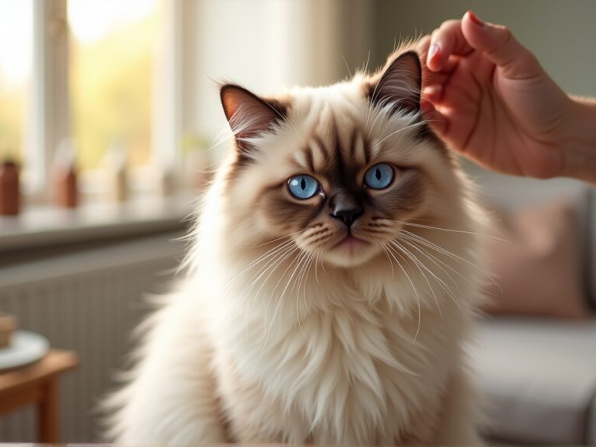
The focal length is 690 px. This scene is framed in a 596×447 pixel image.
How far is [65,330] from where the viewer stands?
2.49m

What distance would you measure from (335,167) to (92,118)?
7.71ft

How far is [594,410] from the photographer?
7.84 ft

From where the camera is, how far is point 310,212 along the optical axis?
115cm

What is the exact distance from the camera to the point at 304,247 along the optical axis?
113 cm

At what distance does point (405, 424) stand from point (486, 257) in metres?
0.41

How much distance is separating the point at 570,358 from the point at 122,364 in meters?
1.74

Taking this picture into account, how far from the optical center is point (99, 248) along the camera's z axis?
2909 mm

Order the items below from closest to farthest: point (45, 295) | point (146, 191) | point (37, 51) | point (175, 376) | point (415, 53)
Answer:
1. point (415, 53)
2. point (175, 376)
3. point (45, 295)
4. point (37, 51)
5. point (146, 191)

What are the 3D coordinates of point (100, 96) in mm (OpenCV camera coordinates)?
(-934, -600, 3265)

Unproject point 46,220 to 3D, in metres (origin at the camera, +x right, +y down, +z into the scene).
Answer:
(-0.96, -0.01, 2.64)

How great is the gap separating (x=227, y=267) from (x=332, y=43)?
276 centimetres

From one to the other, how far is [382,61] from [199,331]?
312cm

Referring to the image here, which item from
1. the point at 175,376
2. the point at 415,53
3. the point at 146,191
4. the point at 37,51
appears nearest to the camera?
the point at 415,53

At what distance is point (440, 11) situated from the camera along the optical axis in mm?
2189

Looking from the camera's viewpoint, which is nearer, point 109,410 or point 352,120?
point 352,120

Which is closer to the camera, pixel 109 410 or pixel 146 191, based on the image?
pixel 109 410

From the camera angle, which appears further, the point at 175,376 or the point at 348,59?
the point at 348,59

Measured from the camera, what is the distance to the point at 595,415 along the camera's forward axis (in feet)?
7.82

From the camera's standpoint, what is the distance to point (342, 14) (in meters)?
3.81

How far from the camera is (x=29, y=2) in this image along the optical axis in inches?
111

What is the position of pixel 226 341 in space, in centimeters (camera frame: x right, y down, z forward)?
(-13, 21, 121)

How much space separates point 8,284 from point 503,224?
2.21 meters
